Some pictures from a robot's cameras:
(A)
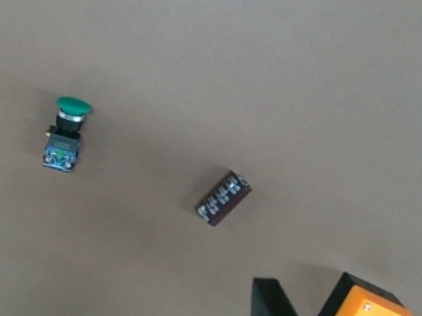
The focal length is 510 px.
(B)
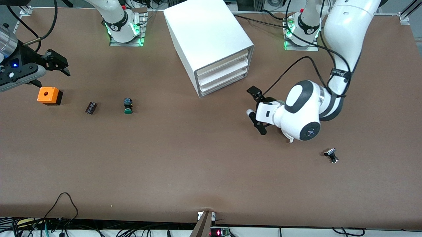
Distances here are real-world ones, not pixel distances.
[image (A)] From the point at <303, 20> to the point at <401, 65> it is 12.1 centimetres.
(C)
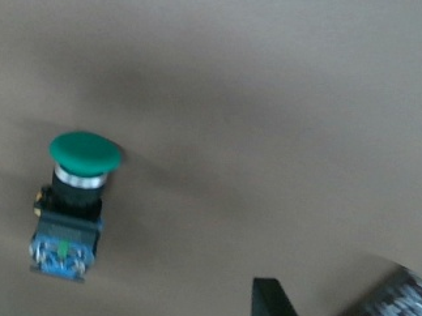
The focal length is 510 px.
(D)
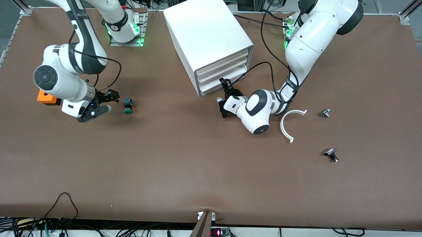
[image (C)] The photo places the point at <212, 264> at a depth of 31.7 centimetres.
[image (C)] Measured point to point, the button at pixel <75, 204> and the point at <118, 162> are 3.2 centimetres apart.
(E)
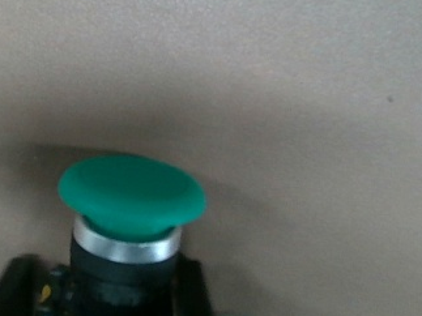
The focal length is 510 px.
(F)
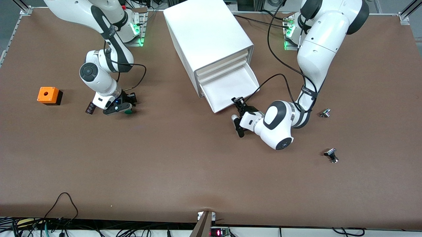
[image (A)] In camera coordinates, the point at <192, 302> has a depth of 63.7 centimetres.
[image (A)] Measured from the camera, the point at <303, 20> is 55.9 centimetres away.
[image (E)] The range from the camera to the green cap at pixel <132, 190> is 12.8 centimetres.
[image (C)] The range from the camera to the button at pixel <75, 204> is 26.8 centimetres.
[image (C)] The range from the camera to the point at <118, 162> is 26.8 centimetres.
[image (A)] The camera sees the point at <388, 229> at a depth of 63.4 centimetres.
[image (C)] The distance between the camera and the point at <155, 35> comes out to 26.7 centimetres.
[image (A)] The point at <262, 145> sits 59.3 centimetres from the camera.
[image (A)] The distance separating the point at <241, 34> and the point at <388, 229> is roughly 28.8 centimetres.
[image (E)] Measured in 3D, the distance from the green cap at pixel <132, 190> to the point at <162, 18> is 5.0 centimetres.
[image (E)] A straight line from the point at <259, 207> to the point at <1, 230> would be 8.0 centimetres long.
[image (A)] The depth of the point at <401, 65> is 58.4 centimetres.
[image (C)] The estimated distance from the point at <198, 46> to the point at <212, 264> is 13.3 centimetres.
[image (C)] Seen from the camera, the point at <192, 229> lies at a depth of 30.9 centimetres.
